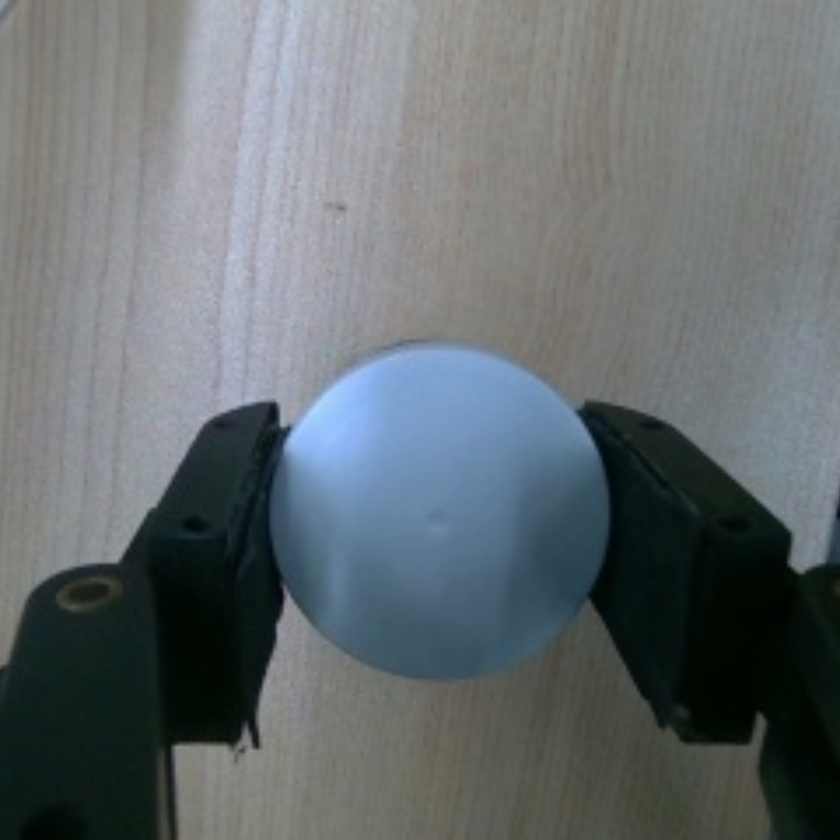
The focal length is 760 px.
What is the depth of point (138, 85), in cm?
13.7
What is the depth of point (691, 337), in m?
0.136
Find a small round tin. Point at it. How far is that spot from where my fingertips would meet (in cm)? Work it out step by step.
Where the fingertips would meet: pixel (415, 470), depth ≈ 11.4 cm
Small round tin: pixel (439, 540), depth ≈ 8.6 cm
Forward = object depth - fingertip depth = 8.6 - 11.4 = -2.8 cm
Right of the fingertips ≈ 0.0 cm
Down from the fingertips ≈ 0.6 cm
Straight-line distance = √(forward² + right² + down²) = √((-2.8)² + 0.0² + 0.6²) = 2.9 cm
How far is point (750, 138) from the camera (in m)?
0.132
